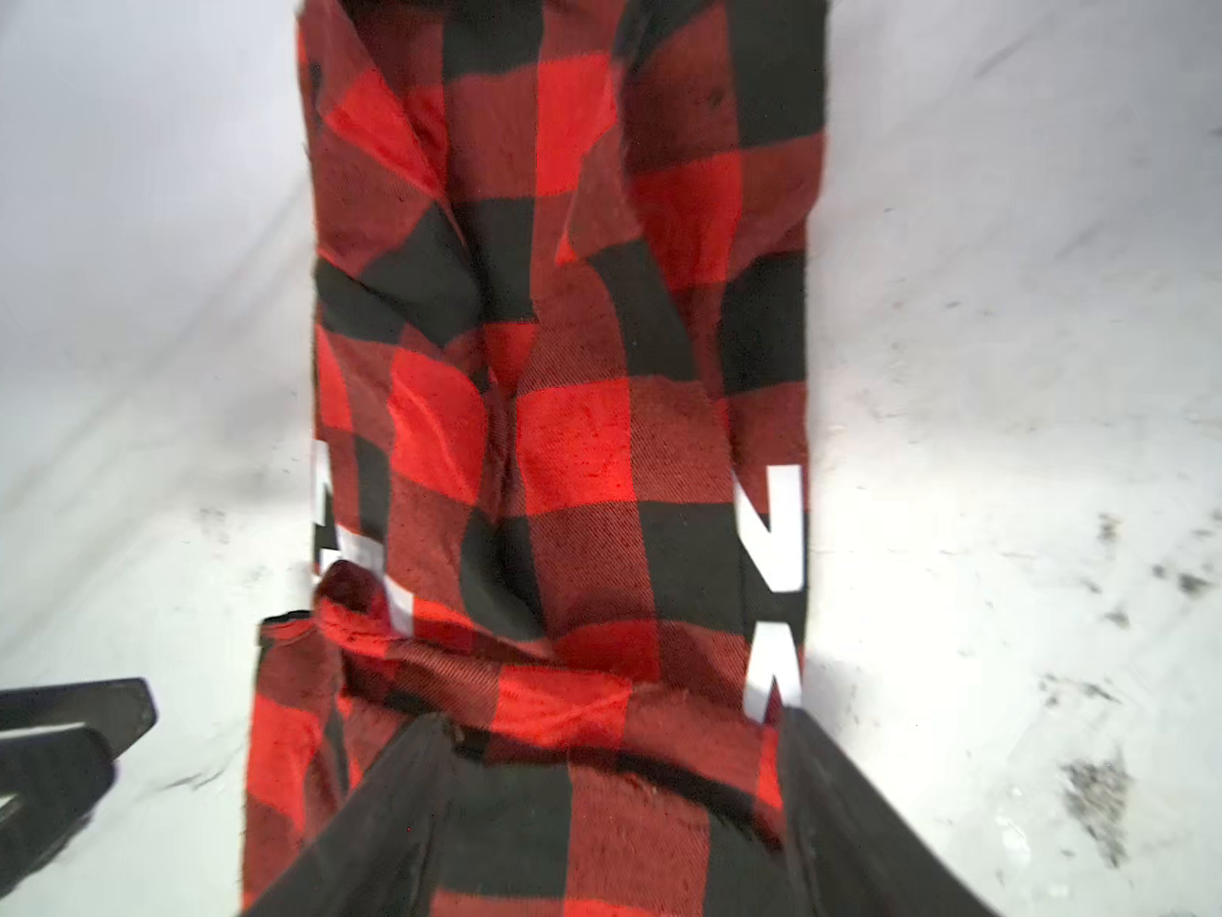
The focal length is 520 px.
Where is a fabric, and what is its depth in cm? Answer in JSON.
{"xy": [577, 517], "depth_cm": 17.1}
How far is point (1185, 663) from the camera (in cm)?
13.6
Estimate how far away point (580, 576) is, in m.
0.17
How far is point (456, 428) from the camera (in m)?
0.16
